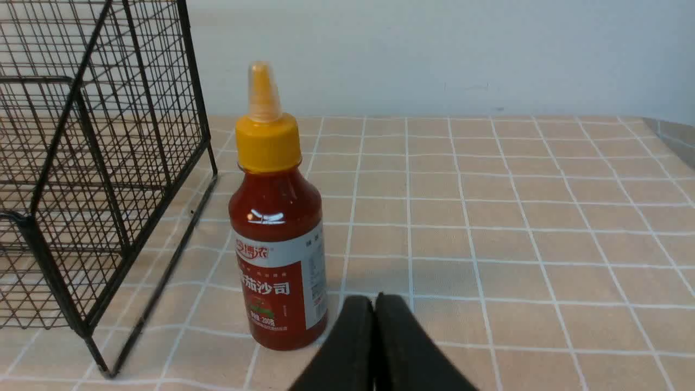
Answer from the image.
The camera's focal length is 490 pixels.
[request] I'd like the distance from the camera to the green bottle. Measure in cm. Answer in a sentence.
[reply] There isn't a green bottle in this view.
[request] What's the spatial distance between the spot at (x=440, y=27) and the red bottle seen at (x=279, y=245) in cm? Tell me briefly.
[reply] Close to 38.6 cm.
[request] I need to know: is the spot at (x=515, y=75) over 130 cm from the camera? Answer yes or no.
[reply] No.
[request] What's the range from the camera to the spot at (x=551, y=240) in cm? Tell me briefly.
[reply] Roughly 41.7 cm.
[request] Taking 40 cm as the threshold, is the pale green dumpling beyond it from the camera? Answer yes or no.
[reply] No pale green dumpling in view, so I can't say.
